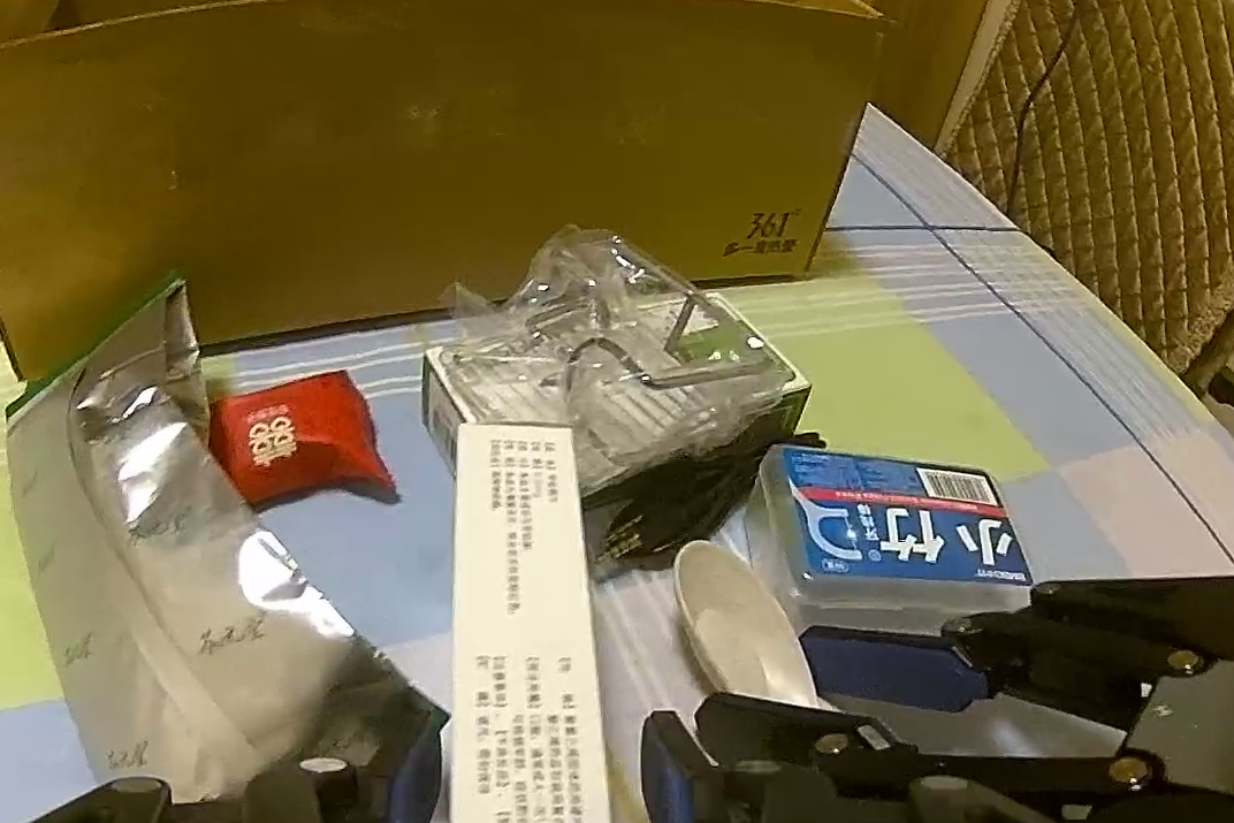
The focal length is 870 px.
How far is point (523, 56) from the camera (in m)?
0.25
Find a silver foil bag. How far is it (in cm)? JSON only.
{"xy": [195, 572], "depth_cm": 16.4}
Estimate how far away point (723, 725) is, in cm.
18.9
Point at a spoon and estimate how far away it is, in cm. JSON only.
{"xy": [730, 612], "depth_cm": 22.4}
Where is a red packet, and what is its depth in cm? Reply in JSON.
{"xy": [298, 457], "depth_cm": 24.5}
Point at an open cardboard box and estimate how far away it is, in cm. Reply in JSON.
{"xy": [390, 135], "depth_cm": 25.3}
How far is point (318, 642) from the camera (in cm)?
15.3
